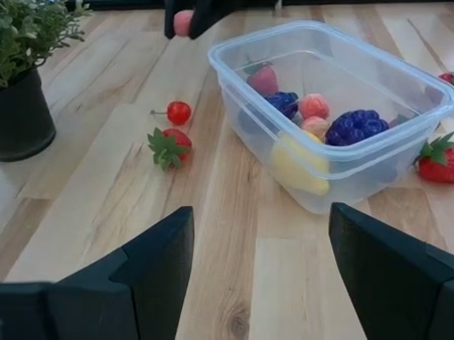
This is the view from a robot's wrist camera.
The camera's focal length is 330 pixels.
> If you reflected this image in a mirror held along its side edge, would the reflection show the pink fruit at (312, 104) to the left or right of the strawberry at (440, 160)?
right
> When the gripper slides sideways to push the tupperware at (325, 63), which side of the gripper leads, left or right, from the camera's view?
right
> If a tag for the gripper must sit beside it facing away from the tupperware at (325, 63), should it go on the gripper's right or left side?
left
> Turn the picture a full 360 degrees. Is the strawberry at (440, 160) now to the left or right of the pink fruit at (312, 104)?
right
